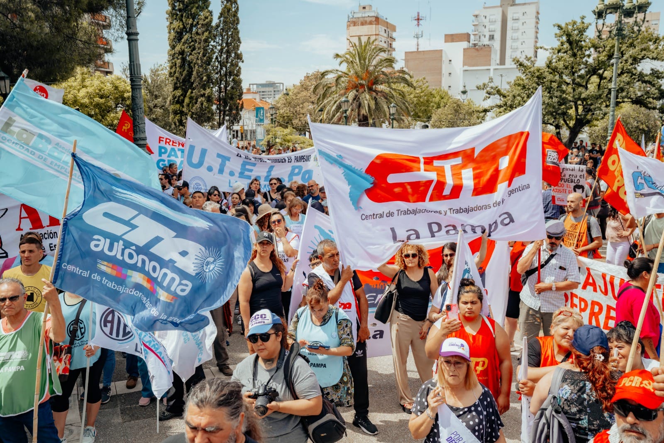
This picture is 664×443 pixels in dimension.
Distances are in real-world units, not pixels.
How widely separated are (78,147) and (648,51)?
2966 cm

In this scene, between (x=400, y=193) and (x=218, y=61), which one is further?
(x=218, y=61)

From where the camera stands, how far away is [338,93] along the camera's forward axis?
39469 mm

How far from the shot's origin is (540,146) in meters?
4.88

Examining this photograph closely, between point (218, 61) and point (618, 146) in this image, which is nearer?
point (618, 146)

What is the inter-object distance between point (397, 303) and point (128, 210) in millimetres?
2833

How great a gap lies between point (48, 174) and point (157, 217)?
1.46 meters

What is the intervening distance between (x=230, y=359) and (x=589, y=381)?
4657mm

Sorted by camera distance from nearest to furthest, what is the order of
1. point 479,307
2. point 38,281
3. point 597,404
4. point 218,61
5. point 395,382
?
point 597,404 → point 479,307 → point 38,281 → point 395,382 → point 218,61

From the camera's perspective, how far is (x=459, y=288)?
14.7 feet

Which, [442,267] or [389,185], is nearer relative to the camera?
[389,185]

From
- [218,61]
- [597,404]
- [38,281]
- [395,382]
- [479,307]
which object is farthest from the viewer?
[218,61]

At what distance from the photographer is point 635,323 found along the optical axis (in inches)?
189

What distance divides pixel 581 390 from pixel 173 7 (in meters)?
41.5

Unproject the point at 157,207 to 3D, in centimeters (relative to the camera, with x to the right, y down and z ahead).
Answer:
(-128, -10, 400)

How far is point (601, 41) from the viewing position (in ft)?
95.8

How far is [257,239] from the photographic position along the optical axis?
19.2ft

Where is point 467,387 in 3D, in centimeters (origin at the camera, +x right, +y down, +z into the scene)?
(83, 102, 336)

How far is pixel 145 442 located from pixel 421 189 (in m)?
3.39

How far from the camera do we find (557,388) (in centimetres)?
342

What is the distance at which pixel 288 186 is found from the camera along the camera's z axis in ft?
39.0

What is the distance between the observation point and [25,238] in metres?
4.99

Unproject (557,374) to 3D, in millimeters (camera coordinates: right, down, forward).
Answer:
(1439, 976, 3494)
